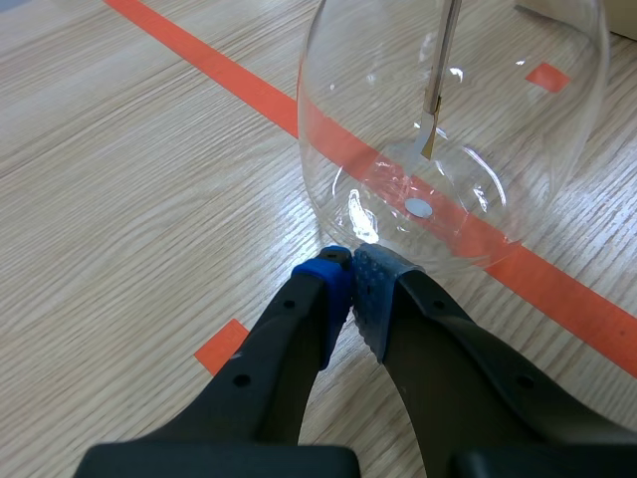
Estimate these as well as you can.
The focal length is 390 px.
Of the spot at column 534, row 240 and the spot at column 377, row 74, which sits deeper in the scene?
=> The spot at column 377, row 74
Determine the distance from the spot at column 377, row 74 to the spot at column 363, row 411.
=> 183 millimeters
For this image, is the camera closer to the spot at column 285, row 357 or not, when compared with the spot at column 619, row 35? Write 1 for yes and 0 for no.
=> 1
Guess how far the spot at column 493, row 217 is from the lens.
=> 163 millimeters
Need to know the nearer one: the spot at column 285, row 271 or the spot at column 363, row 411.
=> The spot at column 363, row 411
